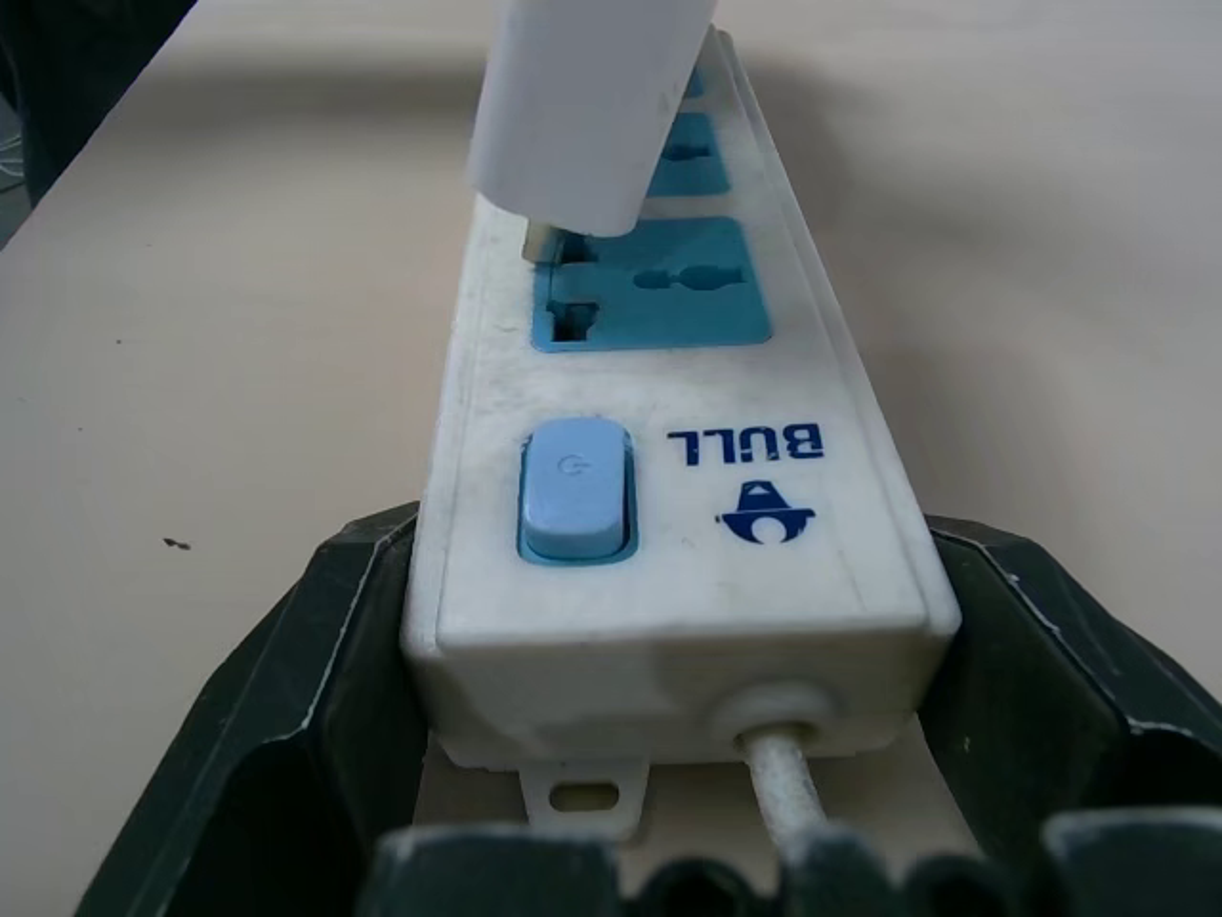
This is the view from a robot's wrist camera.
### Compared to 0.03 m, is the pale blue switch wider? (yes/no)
No.

